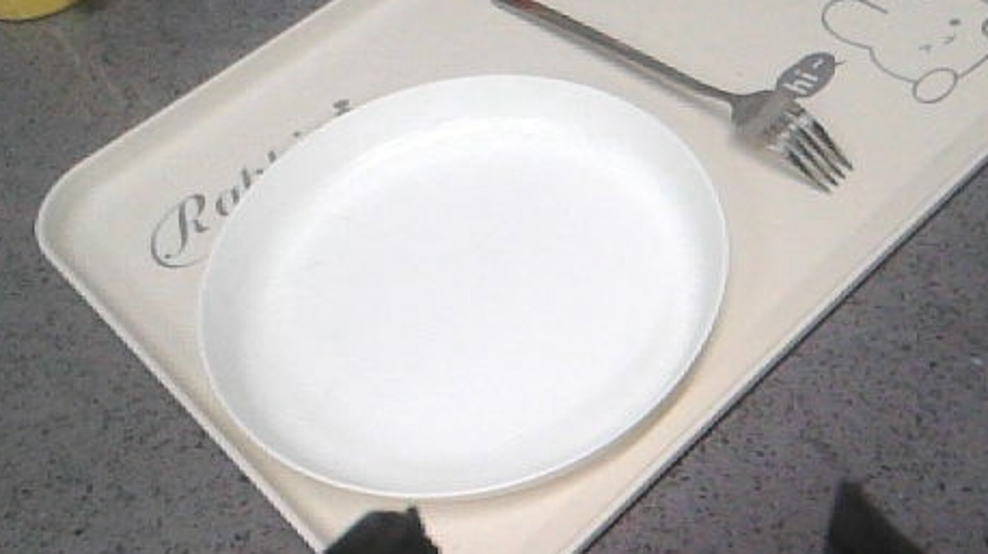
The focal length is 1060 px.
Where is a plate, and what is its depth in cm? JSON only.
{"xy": [464, 285], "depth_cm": 38.0}
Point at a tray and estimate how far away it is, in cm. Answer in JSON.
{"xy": [924, 24], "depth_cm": 44.1}
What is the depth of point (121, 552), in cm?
33.8
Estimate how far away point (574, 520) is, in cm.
32.4
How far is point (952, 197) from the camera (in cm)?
38.8
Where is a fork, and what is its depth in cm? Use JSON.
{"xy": [771, 121], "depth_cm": 39.7}
